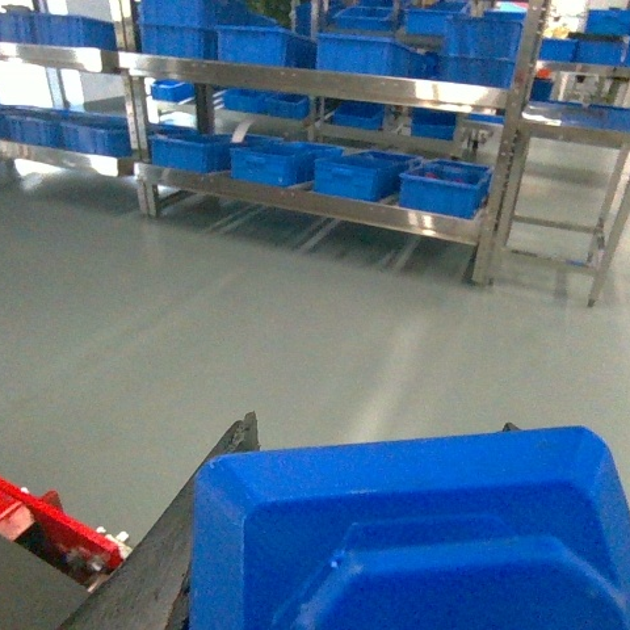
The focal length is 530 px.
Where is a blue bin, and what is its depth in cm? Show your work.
Location: (453, 190)
Opposite edges: (402, 179), (486, 194)
Span in the image = √((486 − 402)² + (194 − 179)²) = 85 px
Actual span ≈ 40.3 cm
Distance from the camera = focal length × actual span / span in the image = 530 × 40.3 / 85 = 251.3 cm
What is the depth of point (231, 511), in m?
0.06
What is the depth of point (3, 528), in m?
0.43
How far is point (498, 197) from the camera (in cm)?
239.1
